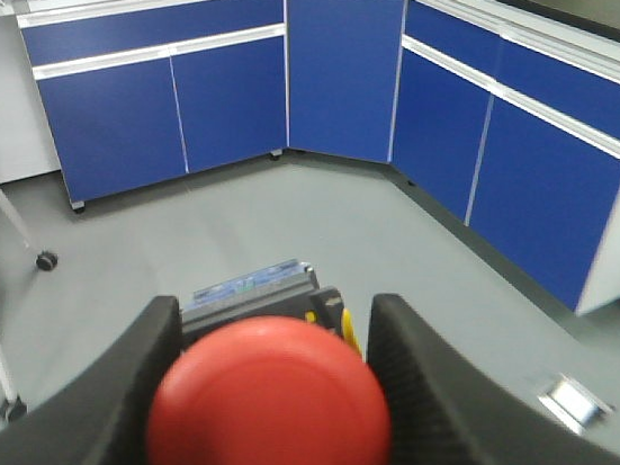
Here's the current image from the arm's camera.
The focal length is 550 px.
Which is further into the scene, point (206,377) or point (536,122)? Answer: point (536,122)
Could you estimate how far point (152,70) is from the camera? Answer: 1.65 meters
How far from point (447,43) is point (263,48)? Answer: 0.59 meters
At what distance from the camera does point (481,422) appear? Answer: 0.07 meters
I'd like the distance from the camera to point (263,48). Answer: 1.78 meters
